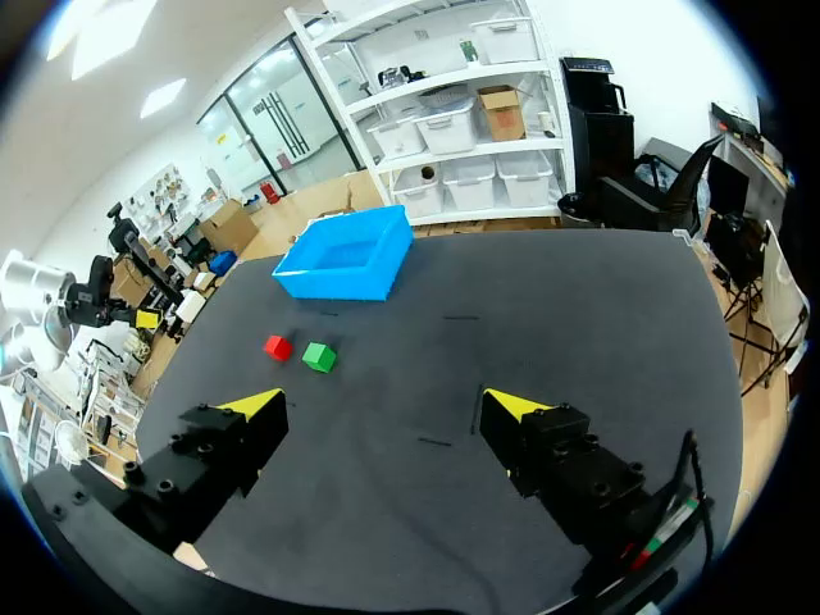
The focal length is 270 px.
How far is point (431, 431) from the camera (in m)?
0.257
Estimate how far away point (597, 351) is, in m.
0.232
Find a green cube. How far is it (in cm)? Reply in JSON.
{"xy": [320, 358], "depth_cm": 35.1}
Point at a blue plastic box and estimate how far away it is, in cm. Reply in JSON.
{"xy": [346, 256], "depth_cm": 54.3}
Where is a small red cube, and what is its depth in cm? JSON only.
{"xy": [277, 346], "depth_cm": 40.1}
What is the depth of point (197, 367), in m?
0.505
